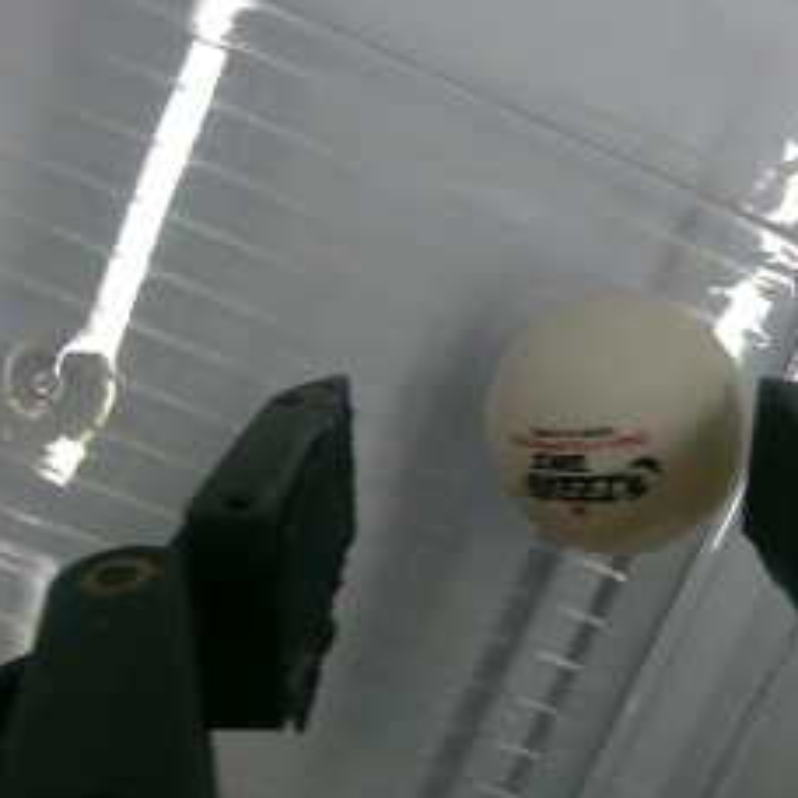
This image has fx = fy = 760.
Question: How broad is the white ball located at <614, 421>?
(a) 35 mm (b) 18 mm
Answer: (a)

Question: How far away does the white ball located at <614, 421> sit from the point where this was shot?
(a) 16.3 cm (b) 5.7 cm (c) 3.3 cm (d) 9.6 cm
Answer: (d)

